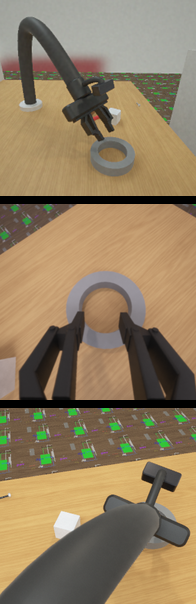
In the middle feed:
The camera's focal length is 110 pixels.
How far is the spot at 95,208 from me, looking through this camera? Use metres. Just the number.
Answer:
0.238
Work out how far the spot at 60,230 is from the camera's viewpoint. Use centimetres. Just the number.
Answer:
22.5
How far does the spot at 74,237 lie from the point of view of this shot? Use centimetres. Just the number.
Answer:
21.9
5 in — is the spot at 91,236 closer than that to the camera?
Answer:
No.
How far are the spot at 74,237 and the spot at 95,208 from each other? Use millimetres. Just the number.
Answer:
91
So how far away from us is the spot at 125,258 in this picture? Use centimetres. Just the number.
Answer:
19.9
